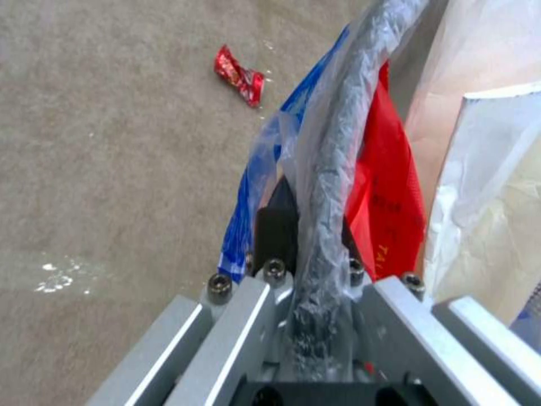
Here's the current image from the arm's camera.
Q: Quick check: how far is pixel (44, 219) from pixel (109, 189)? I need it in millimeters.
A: 92
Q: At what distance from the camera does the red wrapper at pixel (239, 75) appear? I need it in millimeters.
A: 602
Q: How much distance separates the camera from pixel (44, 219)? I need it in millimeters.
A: 410
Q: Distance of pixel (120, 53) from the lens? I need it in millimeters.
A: 552
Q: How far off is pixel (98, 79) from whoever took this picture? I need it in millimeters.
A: 517
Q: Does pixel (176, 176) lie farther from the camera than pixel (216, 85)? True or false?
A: false
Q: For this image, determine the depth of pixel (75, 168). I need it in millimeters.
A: 449
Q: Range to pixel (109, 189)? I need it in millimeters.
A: 458
